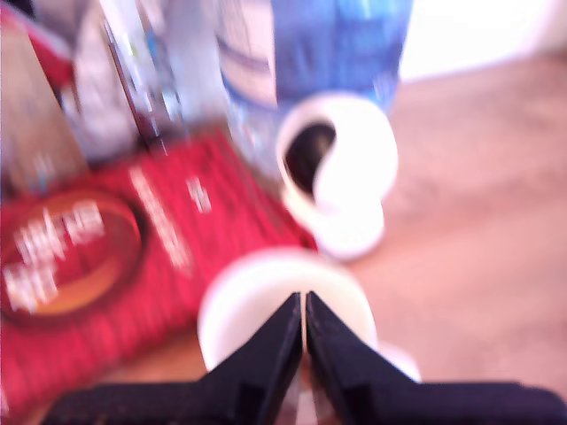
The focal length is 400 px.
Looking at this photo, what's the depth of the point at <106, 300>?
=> 234 millimetres
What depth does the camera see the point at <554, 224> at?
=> 326 millimetres
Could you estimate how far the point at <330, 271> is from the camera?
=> 202 millimetres
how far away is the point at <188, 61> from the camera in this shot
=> 373 millimetres
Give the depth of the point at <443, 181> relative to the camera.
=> 367 millimetres
